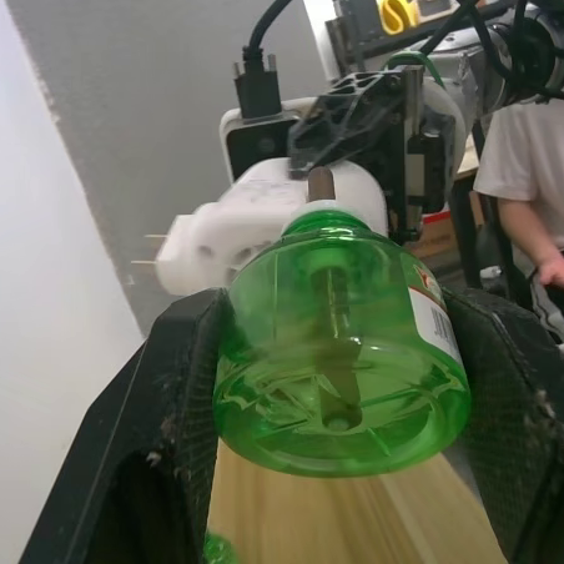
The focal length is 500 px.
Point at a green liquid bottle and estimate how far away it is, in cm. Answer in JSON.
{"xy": [342, 376], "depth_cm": 7.8}
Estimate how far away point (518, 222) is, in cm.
100.2
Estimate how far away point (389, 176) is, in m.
0.19
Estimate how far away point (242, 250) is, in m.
0.14
